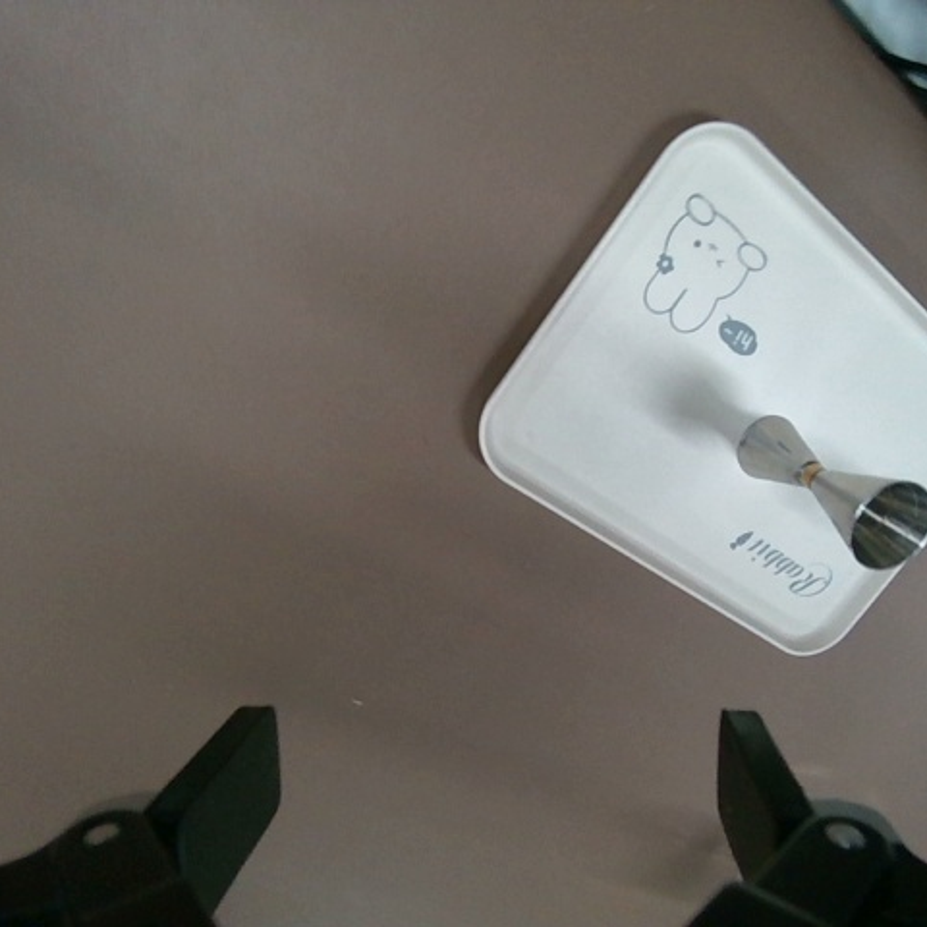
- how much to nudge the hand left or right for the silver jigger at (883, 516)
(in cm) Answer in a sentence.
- Seen from the wrist camera, the silver jigger at (883, 516) is offset from the fingertips by 17.1 centimetres to the right.
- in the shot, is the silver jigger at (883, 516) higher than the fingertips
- Yes.
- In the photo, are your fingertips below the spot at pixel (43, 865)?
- No.
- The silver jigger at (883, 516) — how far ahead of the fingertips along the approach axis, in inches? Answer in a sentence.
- Only counting the approach direction, the silver jigger at (883, 516) is forward of the fingertip plane by 7.6 inches.
